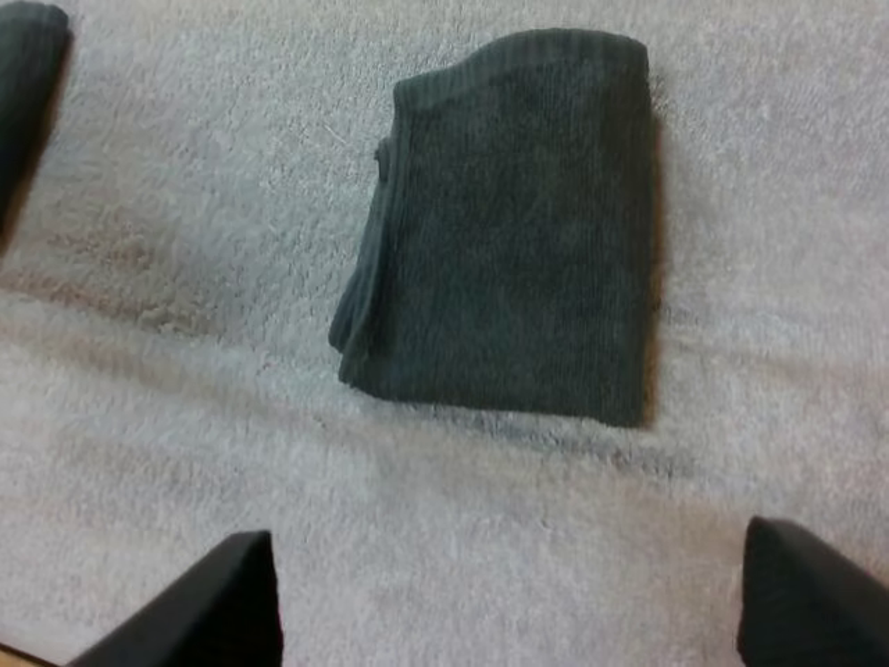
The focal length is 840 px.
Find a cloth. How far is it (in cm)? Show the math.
Position in the image: (495, 295)
Opposite edges: (482, 408), (525, 32)
Size in pixels = √((525 - 482)² + (408 - 32)²) = 378 px
True size ≈ 15.7 cm
Distance from the camera = focal length · true size / size in pixels = 840 · 15.7 / 378 = 34.9 cm
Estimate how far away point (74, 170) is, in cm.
43.4
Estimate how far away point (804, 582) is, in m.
0.093
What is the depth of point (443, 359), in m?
0.344
